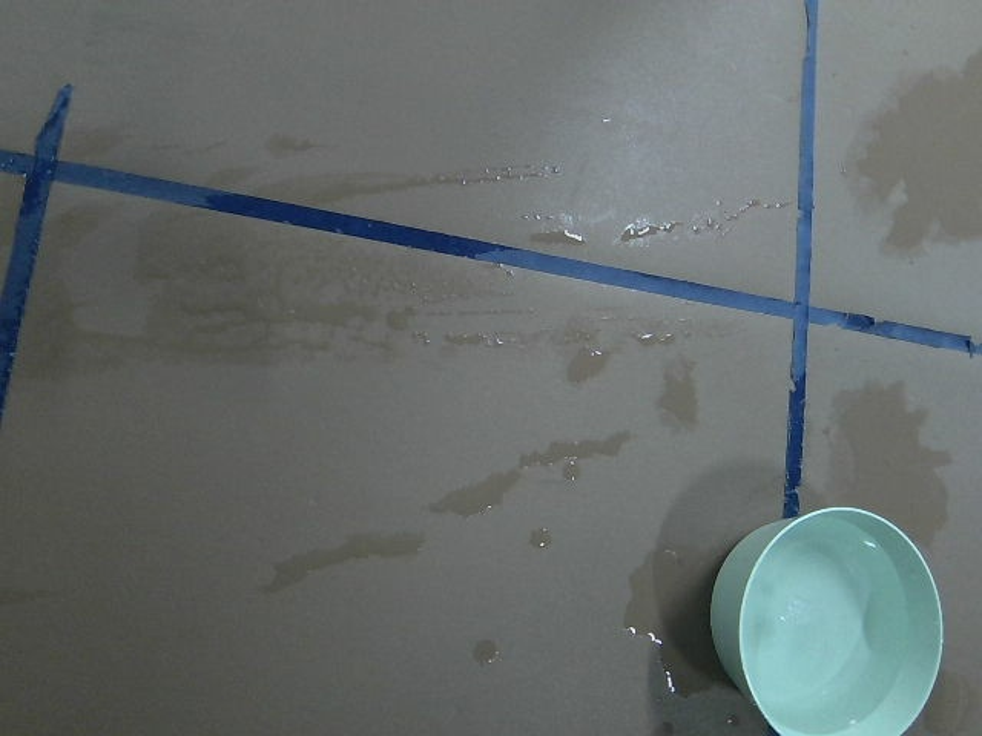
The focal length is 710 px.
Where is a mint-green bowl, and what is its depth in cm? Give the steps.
Location: (826, 606)
Edges: (712, 621), (941, 621)
Span in the image = 941 - 712 = 229 px
True span ≈ 12.0 cm
Distance = focal length * true span / span in the image = 710 * 12.0 / 229 = 37.2 cm
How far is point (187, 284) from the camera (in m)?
0.327
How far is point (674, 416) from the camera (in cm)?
38.6
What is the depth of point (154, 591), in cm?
31.0
